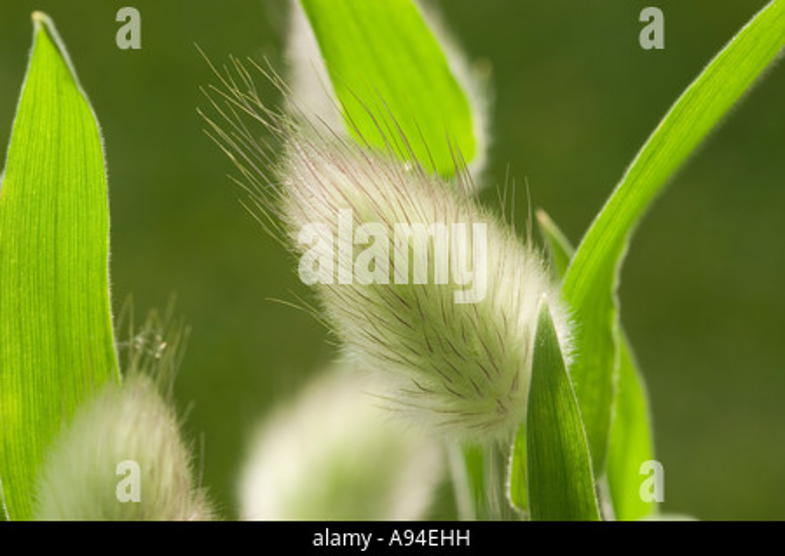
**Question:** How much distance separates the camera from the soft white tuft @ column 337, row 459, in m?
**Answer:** Somewhere near 0.185 m.

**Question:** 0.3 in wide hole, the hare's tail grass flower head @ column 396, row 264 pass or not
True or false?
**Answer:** false

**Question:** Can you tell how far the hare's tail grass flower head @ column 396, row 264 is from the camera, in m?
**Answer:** 0.159 m from the camera.

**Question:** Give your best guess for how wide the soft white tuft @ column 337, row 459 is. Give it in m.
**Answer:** I'd put it at 0.022 m.

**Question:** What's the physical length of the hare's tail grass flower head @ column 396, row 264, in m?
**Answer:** Around 0.043 m long.

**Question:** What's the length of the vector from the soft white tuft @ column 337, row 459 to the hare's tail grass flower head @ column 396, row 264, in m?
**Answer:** Looks like 0.034 m.

